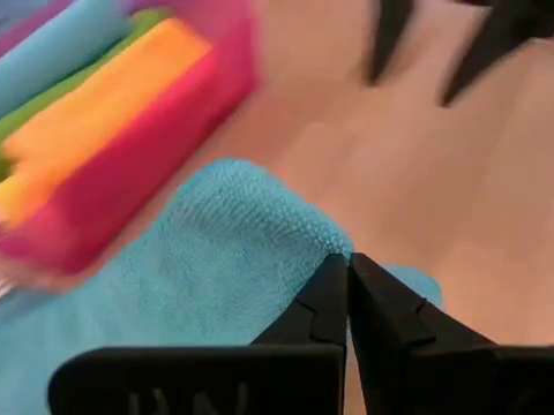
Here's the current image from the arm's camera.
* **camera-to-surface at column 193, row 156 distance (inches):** 12
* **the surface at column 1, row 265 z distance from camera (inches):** 11
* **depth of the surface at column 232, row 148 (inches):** 12
